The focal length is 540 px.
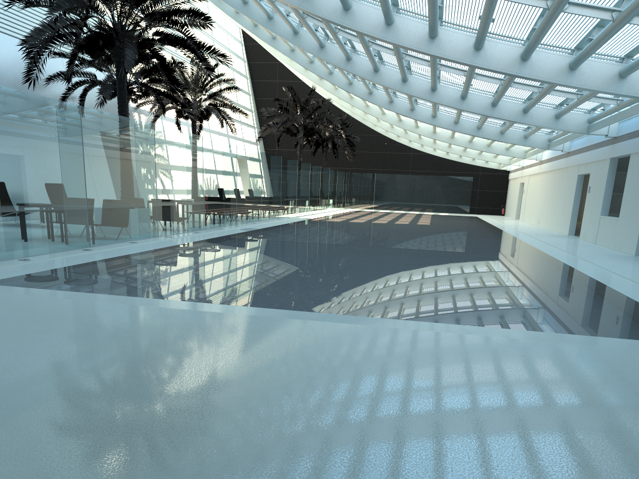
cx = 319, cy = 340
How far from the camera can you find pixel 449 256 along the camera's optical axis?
1261 centimetres

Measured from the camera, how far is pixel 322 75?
23.2 metres

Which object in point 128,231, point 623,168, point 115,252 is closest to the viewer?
point 115,252

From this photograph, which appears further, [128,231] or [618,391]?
[128,231]

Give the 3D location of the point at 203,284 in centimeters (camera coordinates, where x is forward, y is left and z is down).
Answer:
(770, 165, -80)

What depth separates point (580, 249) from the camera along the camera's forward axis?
15368mm

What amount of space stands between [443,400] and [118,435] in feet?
6.66

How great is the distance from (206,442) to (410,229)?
19.7 meters

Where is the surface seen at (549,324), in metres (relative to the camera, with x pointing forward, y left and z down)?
(6.13, -2.59, -0.18)

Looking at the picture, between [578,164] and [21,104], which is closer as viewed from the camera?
[21,104]

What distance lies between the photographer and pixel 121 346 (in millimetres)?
4482

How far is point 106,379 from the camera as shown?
3.72m

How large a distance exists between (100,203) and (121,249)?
3.45 feet

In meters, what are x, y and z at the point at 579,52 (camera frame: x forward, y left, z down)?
(10.84, -5.18, -5.74)

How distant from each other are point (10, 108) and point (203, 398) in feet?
25.3

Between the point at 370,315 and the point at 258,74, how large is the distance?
4107cm

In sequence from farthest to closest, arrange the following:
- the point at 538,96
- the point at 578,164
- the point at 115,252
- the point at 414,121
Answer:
1. the point at 414,121
2. the point at 578,164
3. the point at 538,96
4. the point at 115,252

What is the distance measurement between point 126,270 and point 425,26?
7.95 m

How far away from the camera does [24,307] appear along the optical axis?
5.66m

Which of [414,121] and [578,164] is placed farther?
[414,121]

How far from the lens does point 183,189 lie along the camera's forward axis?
580 inches

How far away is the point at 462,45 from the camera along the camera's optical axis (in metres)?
11.2

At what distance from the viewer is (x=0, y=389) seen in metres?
3.47
